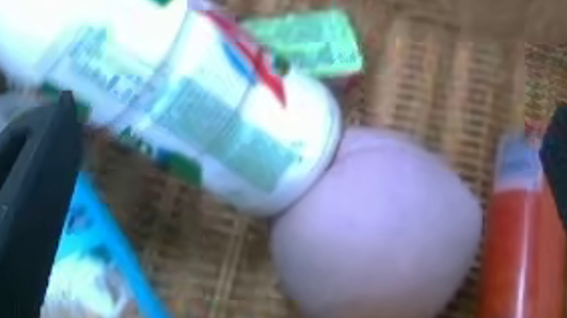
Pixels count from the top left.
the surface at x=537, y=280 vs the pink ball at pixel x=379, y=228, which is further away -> The surface at x=537, y=280.
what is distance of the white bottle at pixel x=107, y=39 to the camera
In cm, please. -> Around 15.3 centimeters.
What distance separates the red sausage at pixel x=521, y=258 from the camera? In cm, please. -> Around 22.9 centimeters.
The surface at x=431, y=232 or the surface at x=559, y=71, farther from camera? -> The surface at x=559, y=71.
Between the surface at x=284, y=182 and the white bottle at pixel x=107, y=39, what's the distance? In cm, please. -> Around 6.5 centimeters.
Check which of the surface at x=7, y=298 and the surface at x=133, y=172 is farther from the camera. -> The surface at x=133, y=172.
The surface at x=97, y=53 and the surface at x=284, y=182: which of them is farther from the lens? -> The surface at x=284, y=182.
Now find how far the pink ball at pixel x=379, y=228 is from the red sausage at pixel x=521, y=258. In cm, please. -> Around 6.9 centimeters.
